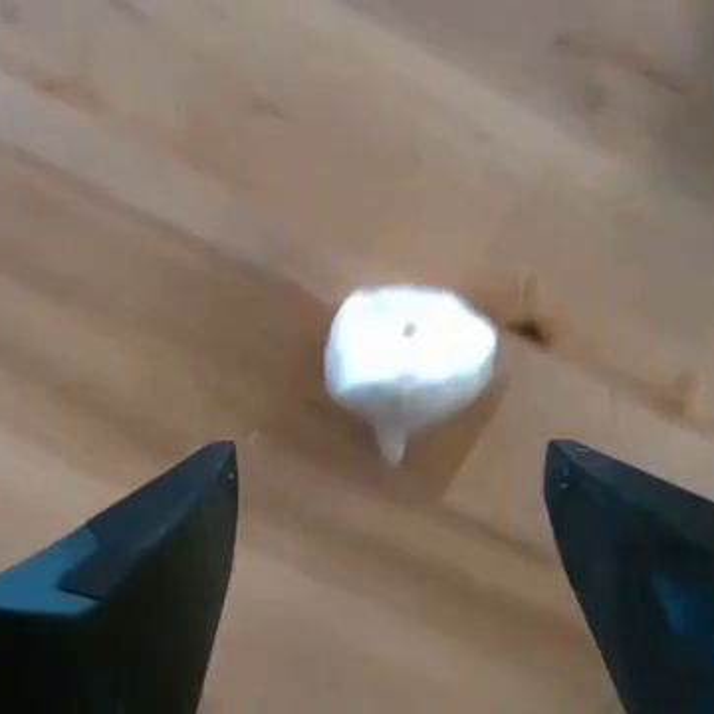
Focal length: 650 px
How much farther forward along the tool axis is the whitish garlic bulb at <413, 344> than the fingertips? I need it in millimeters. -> roughly 24 mm
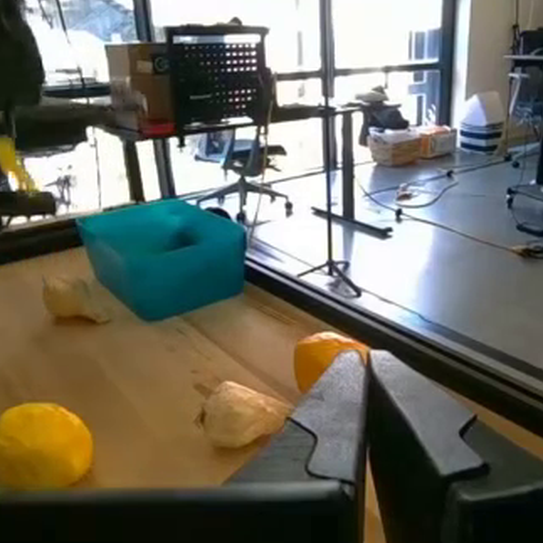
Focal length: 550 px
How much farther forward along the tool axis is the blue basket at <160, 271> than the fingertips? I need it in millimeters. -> roughly 361 mm
